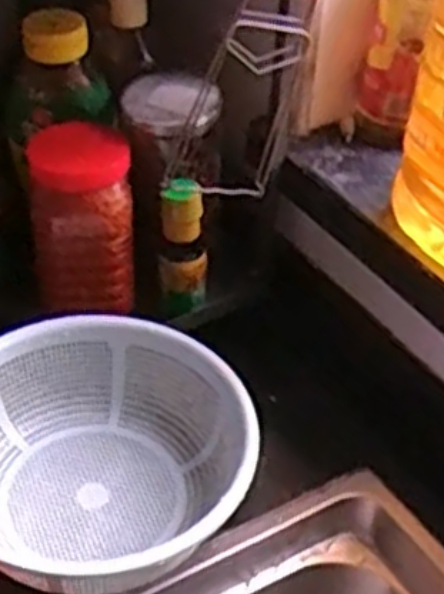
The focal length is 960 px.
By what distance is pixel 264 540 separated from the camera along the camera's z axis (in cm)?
74.8

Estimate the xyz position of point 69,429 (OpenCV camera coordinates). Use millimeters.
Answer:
(-128, 111, 797)

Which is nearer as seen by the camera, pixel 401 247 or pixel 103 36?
pixel 401 247

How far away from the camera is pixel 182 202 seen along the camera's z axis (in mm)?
821

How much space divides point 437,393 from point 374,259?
129 millimetres

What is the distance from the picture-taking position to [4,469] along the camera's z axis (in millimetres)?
762

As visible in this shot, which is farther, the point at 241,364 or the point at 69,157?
the point at 241,364

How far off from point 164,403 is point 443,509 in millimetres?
248

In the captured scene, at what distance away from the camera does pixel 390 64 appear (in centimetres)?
82.0

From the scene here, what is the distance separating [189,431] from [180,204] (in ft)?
0.63

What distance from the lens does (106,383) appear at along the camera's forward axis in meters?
0.81

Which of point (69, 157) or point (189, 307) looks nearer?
point (69, 157)

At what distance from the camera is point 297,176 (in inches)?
33.30

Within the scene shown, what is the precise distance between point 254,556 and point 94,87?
422 millimetres

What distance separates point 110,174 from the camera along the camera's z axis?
79.7 cm

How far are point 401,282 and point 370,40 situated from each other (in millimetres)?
227

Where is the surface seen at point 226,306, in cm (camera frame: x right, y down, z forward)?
(0.3, 0.9, 88.5)

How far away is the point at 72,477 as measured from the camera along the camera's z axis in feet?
2.52

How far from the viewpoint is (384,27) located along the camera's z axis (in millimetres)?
812

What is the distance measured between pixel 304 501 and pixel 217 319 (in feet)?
0.65

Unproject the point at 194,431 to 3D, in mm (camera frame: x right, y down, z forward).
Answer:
(-23, 112, 790)
